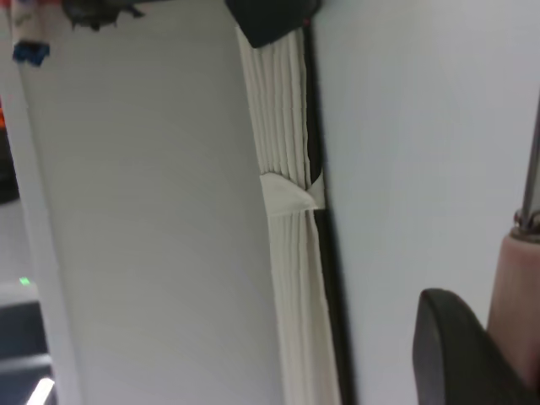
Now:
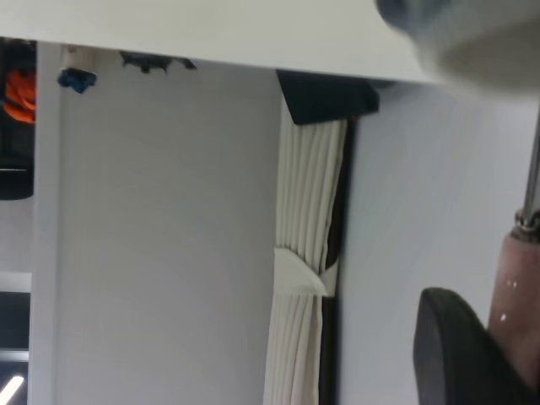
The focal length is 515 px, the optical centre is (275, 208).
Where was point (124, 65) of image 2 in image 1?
[73, 27]
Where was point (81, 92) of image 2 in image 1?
[39, 65]
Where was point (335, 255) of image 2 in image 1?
[318, 167]
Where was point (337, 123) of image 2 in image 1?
[293, 34]
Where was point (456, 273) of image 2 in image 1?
[426, 133]
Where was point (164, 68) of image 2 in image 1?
[114, 22]
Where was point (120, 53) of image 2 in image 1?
[66, 14]
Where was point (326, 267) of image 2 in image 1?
[312, 181]
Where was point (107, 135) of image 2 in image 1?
[72, 100]
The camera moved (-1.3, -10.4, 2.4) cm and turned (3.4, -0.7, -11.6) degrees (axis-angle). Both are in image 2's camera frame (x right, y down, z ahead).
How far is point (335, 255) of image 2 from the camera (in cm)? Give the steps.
In image 1: (318, 167)
Lens distortion: small
Corrected for the turn = (318, 167) rotated by (-3.4, 0.7, 11.6) degrees = (328, 208)
Disparity in y = 208 - 255 = -47 px
Pixels from centre = 208 - 208 = 0 px
Depth = (focal length × move down - pixels from centre × move ahead) / disparity = (515 × (-10.4) - 0 × 2.4) / (-47) = (-5356 - 0) / (-47) = -5356 / (-47) = 114.0 cm
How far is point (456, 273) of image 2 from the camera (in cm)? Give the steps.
In image 1: (426, 133)
Lens distortion: small
Corrected for the turn = (426, 133) rotated by (-3.4, 0.7, 11.6) degrees = (441, 196)
Disparity in y = 196 - 273 = -77 px
Pixels from centre = 196 - 208 = -12 px
Depth = (focal length × move down - pixels from centre × move ahead) / disparity = (515 × (-10.4) - (-12) × 2.4) / (-77) = (-5356 - (-28.8)) / (-77) = -5327.2 / (-77) = 69.2 cm
